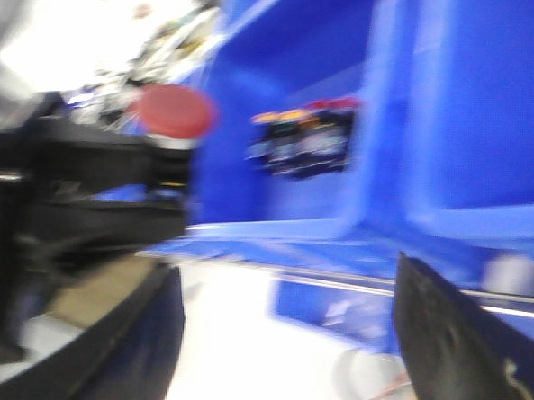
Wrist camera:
Direction check: does moving the red button at pixel (176, 111) to the blue crate at pixel (481, 102) mean going left or right in the image? Answer in JSON.
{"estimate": "right"}
Does moving the gripper forward 7.8 centimetres result in the fingertips stopping short of the red button at pixel (176, 111)? Answer in JSON.
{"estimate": true}
